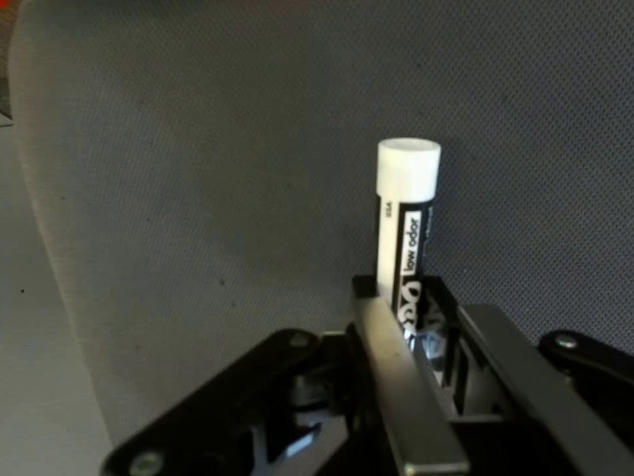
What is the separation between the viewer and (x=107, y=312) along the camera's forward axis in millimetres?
231

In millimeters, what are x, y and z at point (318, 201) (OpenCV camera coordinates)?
(1, -14, 191)

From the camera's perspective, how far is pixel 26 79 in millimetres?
199

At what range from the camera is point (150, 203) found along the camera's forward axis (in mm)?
204

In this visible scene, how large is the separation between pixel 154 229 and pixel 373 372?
14.1 cm

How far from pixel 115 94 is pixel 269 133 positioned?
63 millimetres

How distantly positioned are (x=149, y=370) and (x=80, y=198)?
90 mm

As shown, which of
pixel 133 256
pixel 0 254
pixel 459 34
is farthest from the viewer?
pixel 0 254

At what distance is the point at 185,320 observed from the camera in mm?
222

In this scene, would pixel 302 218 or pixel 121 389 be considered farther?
pixel 121 389

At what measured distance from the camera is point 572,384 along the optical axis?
0.368ft

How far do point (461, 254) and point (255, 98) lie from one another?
9.8cm

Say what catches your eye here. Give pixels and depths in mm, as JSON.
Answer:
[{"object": "marker", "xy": [403, 231], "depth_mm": 142}, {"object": "chair", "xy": [216, 165], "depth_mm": 193}]

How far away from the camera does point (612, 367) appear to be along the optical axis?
111 mm

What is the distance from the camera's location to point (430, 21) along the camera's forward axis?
16.2cm

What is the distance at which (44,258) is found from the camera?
733mm

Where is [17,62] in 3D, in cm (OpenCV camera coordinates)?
(-12.4, -7.2, 19.9)

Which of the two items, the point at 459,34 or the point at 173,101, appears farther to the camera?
the point at 173,101
